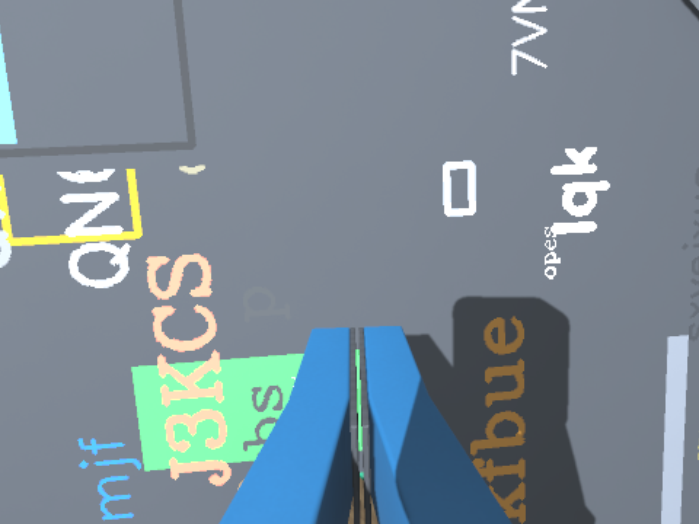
The range from the camera to the spot at 111,463 is 15 cm.
In camera coordinates, the spot at 554,345 has a depth of 15 cm.
In camera coordinates, the spot at 28,422 has a depth of 14 cm.
From the lens, the spot at 616,149 is about 14 cm away.
Going straight from the spot at 299,34 to the spot at 28,422 covers 15 cm.
The camera is separated from the spot at 303,3 by 13 cm.
